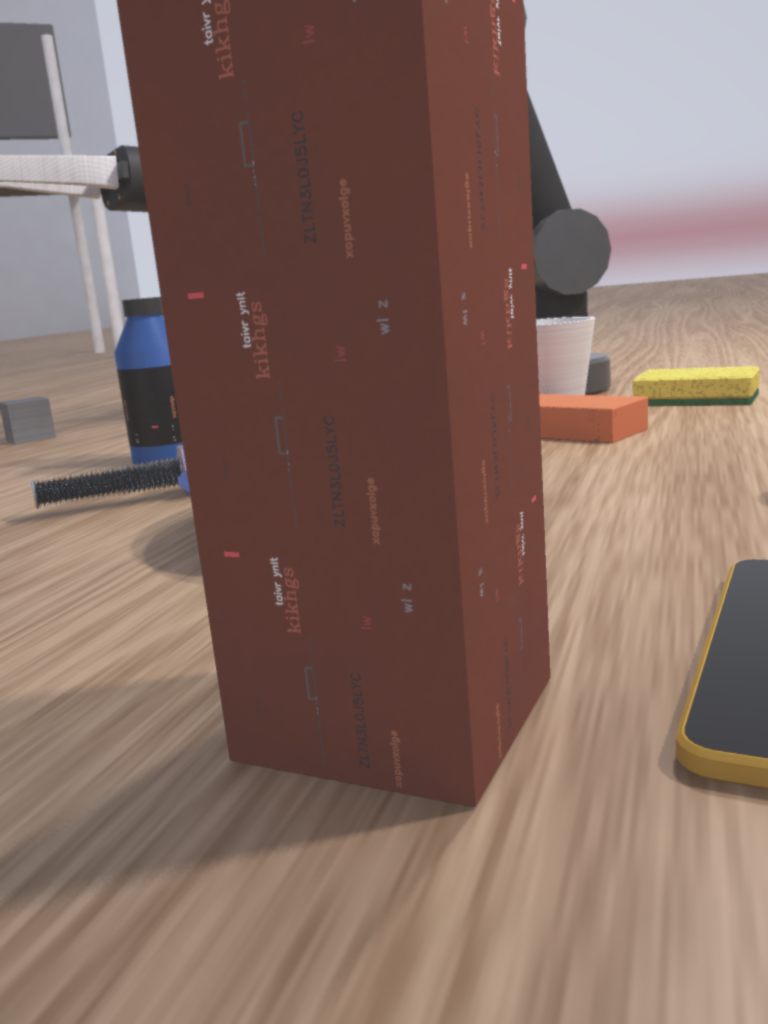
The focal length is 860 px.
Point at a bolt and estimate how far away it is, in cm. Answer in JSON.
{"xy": [111, 481], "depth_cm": 54.5}
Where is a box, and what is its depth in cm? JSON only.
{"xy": [592, 417], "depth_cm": 61.4}
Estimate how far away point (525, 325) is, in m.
0.23
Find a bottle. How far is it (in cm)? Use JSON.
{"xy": [147, 383], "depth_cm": 66.4}
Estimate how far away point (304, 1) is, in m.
0.17
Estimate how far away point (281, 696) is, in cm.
22.3
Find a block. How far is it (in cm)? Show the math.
Location: (27, 420)
Endpoints: (24, 399), (31, 441)
Apparent size = sqrt((31 - 24)**2 + (441 - 399)**2) = 43 px
Physical size ~ 4.2 cm
Depth = focal length * physical size / apparent size = 860 * 4.2 / 43 = 84.0 cm
